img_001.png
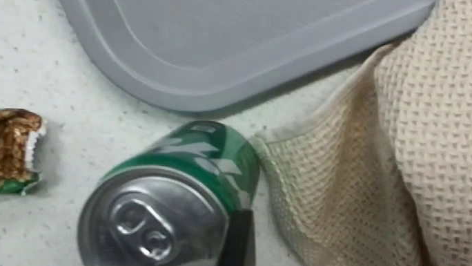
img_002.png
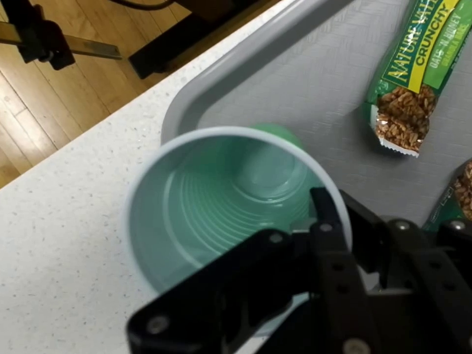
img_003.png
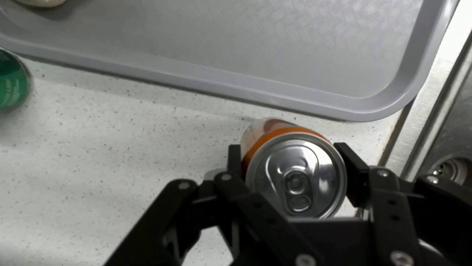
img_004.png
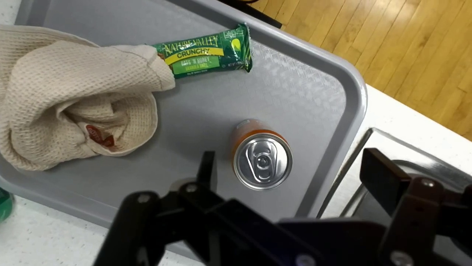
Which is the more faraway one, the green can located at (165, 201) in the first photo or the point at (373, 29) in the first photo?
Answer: The point at (373, 29) in the first photo, I'd say.
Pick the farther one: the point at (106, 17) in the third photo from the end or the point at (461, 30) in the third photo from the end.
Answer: The farther one is the point at (106, 17) in the third photo from the end.
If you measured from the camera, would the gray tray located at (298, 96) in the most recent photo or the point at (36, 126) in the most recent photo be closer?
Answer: It looks like the point at (36, 126) in the most recent photo is nearer.
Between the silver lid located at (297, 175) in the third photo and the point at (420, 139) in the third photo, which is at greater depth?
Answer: My answer is the point at (420, 139) in the third photo.
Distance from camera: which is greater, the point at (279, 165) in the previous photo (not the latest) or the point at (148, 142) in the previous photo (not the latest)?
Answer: Looks like the point at (148, 142) in the previous photo (not the latest).
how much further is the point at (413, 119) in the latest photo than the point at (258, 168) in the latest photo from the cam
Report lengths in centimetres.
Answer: By about 11.0 centimetres.
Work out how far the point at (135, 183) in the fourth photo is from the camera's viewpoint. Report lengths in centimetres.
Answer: Looks like 34.6 centimetres.
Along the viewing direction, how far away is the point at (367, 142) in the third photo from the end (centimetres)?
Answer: 25.1 centimetres or so.
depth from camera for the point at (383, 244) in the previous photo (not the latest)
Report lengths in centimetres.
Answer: 7.4 centimetres, roughly.
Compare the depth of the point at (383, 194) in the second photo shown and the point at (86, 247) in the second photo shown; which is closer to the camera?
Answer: The point at (383, 194) in the second photo shown is nearer.
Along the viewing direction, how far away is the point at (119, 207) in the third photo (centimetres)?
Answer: I'd estimate 29.6 centimetres.
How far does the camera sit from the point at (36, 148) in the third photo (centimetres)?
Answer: 27.6 centimetres from the camera.
